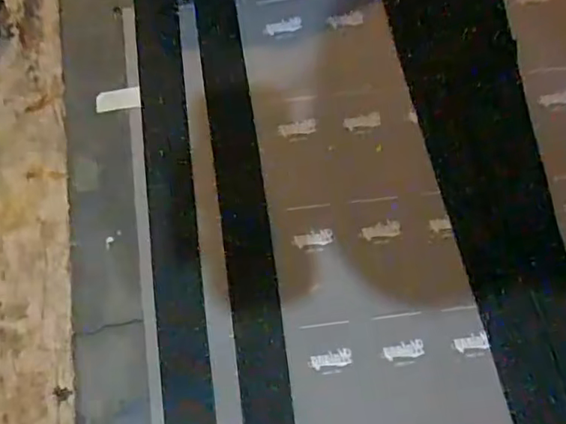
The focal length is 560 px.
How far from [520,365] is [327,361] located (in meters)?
0.10

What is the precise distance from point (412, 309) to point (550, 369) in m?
0.07

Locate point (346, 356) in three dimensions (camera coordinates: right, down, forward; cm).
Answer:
(3.1, 7.3, 28.4)

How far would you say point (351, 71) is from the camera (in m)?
0.33

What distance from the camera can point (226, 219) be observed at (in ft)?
0.98

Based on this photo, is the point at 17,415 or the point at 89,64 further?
the point at 89,64

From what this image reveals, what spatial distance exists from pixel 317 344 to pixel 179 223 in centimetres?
9.5

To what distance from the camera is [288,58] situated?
12.83 inches

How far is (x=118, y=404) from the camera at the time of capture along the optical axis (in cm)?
26.8

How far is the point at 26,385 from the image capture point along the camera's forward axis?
0.27 metres

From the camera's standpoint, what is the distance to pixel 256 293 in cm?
29.0

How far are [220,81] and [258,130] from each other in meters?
0.04

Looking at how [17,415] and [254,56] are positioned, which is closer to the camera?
[17,415]

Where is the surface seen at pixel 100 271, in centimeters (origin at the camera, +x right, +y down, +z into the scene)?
(-9.6, 3.1, 28.7)

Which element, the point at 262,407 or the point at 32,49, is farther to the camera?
the point at 32,49

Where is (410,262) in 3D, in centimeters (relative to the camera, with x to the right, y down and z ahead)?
(6.6, 2.7, 29.9)

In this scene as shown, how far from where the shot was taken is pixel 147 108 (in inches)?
12.27

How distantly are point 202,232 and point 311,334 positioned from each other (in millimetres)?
77

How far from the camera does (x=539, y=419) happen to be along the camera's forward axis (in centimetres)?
28.1

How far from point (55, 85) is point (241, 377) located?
19.1cm

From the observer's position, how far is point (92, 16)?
12.71 inches
